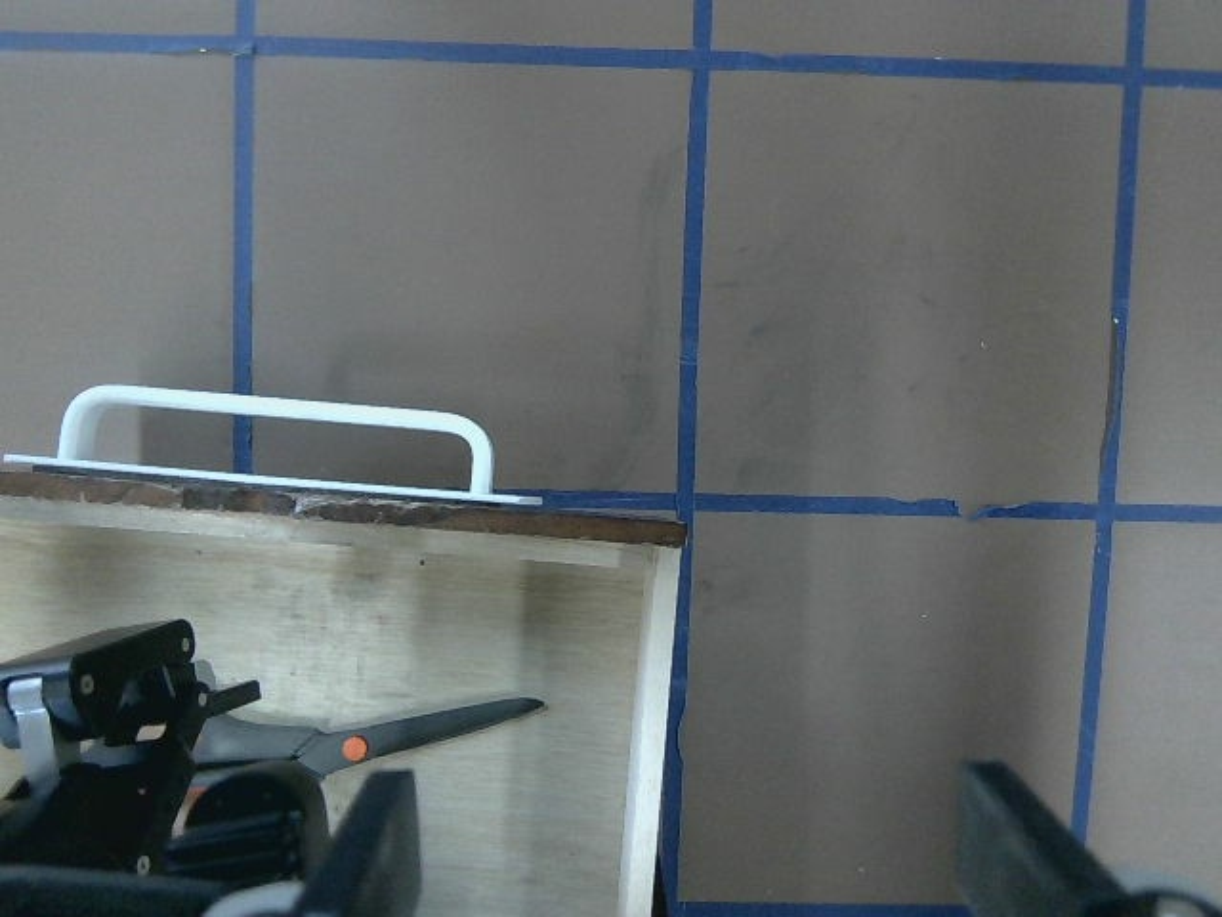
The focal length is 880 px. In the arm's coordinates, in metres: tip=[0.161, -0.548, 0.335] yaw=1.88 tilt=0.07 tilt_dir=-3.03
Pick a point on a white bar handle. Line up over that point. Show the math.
White bar handle: pixel (79, 430)
Going straight down, the gripper lands at: (638, 581)
Gap right in the picture ≈ -0.218 m
Gap up in the picture ≈ 0.069 m
Picture right, in the arm's axes = (cos(yaw), sin(yaw)) = (cos(1.88), sin(1.88)) = (-0.304, 0.953)
Picture up, in the arm's axes = (-sin(yaw), cos(yaw)) = (-0.953, -0.304)
Move = gap right * picture right + gap up * picture up = -0.218 * (-0.304, 0.953) + 0.069 * (-0.953, -0.304) = (0.001, -0.229) m
Goal = tip + move = (0.161, -0.548) + (0.001, -0.229) = (0.162, -0.777) m
Distance to move = sqrt(0.001^2 + (-0.229)^2) = 0.229 m
Already lined up (within 0.02 m)? 0.229 >= 0.02, so no
